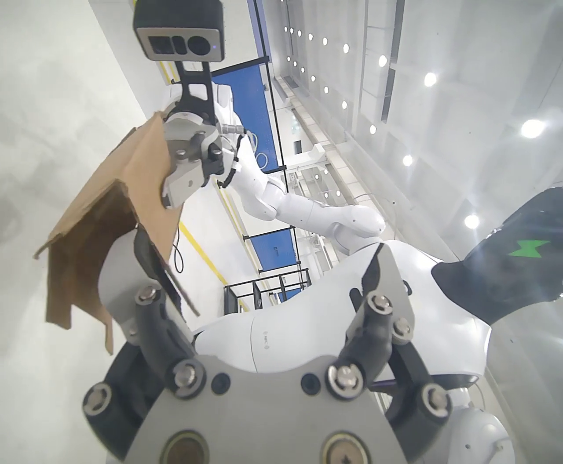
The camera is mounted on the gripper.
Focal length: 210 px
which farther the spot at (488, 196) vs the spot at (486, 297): the spot at (488, 196)
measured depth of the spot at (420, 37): 3.2 m
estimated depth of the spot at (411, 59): 3.5 m
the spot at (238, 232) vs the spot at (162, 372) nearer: the spot at (162, 372)
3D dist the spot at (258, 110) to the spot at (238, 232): 2.3 m
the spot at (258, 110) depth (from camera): 2.7 m
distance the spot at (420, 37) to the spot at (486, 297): 5.0 m
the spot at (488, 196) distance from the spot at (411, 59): 2.7 m
